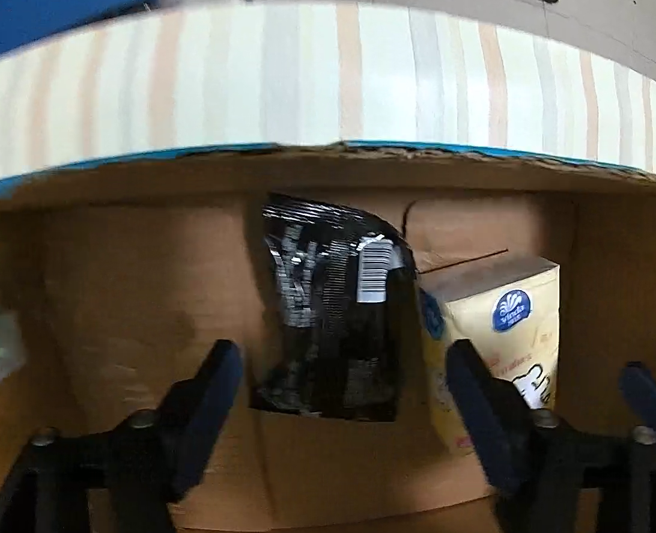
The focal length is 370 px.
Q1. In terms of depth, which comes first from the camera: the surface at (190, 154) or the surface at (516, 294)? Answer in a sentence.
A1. Of the surface at (190, 154) and the surface at (516, 294), the lower depth value goes to the surface at (190, 154).

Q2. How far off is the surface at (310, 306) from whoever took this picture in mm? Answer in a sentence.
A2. From where the picture was taken, the surface at (310, 306) is about 170 mm away.

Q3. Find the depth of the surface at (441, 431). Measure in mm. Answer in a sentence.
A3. The z-distance from the camera to the surface at (441, 431) is 177 mm.

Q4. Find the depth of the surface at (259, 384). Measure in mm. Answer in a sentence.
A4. The z-distance from the camera to the surface at (259, 384) is 191 mm.

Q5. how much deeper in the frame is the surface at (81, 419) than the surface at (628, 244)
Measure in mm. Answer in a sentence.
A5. Seen from the camera, the surface at (81, 419) lies further off than the surface at (628, 244) by about 37 mm.

